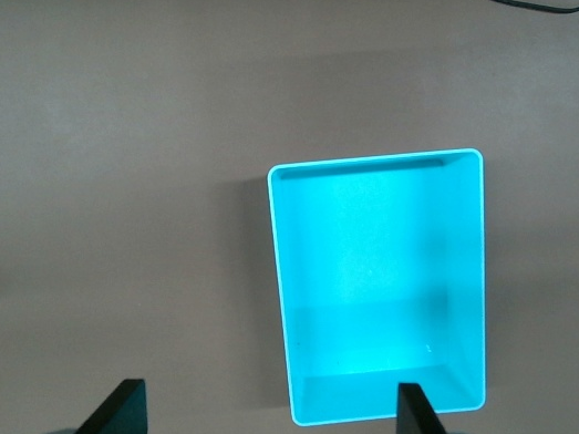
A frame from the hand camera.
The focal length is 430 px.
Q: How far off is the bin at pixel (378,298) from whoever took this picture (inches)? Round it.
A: Estimated at 24 in.
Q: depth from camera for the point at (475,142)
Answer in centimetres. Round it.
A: Estimated at 57 cm.
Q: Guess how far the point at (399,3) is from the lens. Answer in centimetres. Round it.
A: The point at (399,3) sits about 55 cm away.
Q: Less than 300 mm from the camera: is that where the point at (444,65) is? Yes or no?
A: No
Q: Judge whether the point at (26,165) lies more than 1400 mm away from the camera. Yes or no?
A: No
